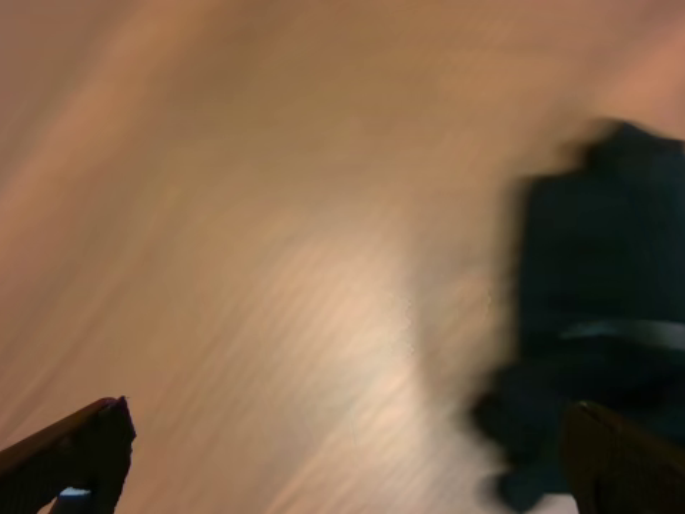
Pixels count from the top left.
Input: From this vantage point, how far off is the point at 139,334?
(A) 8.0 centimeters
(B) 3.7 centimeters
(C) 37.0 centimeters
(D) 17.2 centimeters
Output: C
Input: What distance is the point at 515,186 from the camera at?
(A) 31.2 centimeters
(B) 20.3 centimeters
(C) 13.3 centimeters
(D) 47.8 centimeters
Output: A
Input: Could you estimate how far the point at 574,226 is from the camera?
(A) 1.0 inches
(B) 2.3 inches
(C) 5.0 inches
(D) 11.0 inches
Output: D
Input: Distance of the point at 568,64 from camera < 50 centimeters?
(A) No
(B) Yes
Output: B
